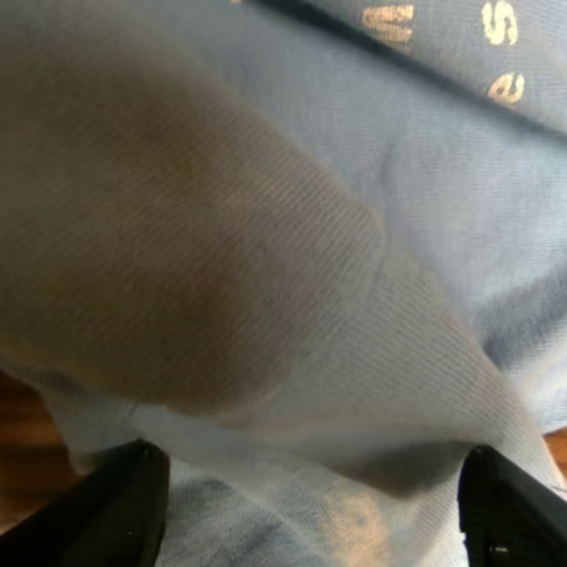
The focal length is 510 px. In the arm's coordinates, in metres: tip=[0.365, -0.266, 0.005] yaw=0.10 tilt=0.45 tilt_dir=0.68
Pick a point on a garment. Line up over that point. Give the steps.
Garment: pixel (219, 211)
Spot straight below the gripper: (303, 452)
Error right in the image ≈ -0.016 m
Error up in the image ≈ 0.047 m
Image right, in the arm's axes = (cos(yaw), sin(yaw)) = (cos(0.10), sin(0.10)) = (0.995, 0.100)
Image up, in the arm's axes = (-sin(yaw), cos(yaw)) = (-0.100, 0.995)
Move = error right · image right + error up · image up = -0.016 · (0.995, 0.100) + 0.047 · (-0.100, 0.995) = (-0.021, 0.045) m
Goal = tip + move = (0.365, -0.266) + (-0.021, 0.045) = (0.344, -0.221) m
Length of the move = √((-0.021)² + 0.045²) = 0.050 m
Lined up before moving (within 0.02 m)? 0.050 ≥ 0.02, so no
